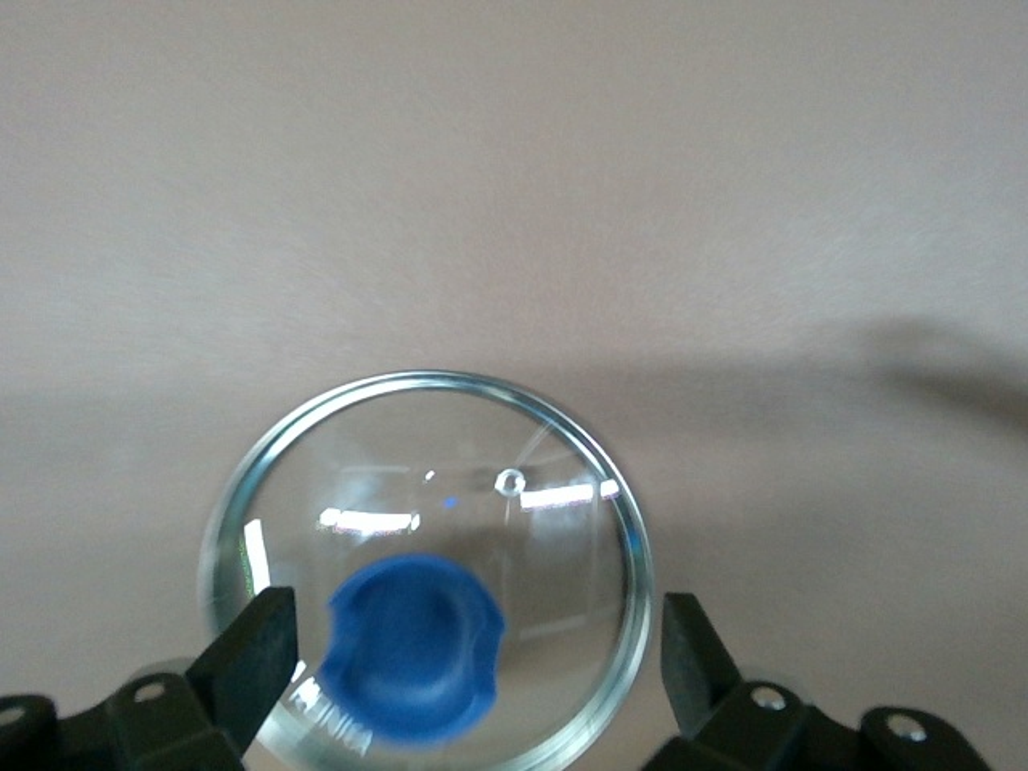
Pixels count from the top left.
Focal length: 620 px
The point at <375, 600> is 2.1 in above the tabletop.
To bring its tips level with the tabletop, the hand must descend 3.3 in.
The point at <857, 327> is 0.0 in above the tabletop.
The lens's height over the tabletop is 9.6 in.
